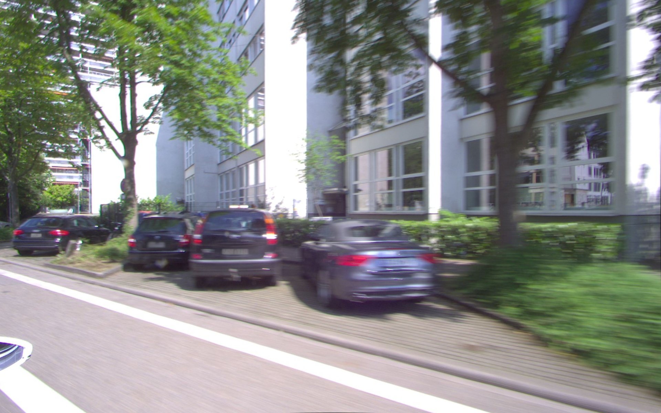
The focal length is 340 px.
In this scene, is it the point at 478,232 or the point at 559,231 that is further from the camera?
the point at 478,232

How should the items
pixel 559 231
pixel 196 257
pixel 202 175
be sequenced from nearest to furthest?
pixel 196 257
pixel 559 231
pixel 202 175

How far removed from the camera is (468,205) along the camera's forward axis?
13989mm

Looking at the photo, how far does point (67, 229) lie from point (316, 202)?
9290mm

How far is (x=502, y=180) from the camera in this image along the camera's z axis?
19.6 ft

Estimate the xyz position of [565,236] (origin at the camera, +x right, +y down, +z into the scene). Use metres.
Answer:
(6.11, 0.59, 8.80)

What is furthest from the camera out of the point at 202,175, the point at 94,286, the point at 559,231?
the point at 202,175

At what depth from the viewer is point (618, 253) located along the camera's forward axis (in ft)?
28.9

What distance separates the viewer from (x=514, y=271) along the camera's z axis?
5.37 meters

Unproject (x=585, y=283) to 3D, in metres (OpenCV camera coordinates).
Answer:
(3.27, 0.87, 4.33)

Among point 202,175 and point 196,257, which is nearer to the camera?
point 196,257

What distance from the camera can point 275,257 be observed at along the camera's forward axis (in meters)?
6.53

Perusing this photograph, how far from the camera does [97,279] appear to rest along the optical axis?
25.1ft

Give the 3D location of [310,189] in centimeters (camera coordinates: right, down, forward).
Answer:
(-115, -122, 1868)

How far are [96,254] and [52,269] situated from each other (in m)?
1.28

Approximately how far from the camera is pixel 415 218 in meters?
13.7

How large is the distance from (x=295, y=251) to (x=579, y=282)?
964 centimetres

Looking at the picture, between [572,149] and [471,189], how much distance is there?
6.81m

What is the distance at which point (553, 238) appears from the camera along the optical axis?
8931 millimetres

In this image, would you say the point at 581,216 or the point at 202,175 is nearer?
the point at 581,216

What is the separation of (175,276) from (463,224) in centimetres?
818

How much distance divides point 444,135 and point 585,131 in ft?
16.4

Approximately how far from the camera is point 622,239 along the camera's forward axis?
343 inches
